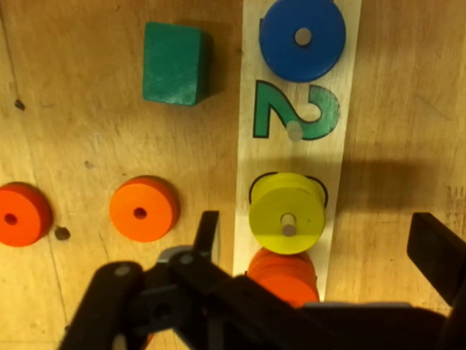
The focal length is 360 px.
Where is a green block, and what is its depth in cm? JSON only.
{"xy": [170, 65], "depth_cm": 14.8}
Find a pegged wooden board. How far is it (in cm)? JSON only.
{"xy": [287, 158], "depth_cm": 19.1}
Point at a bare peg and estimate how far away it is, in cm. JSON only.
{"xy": [294, 131], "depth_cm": 18.5}
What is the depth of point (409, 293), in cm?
21.5
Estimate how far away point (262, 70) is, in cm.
17.8
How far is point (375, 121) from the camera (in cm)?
18.4
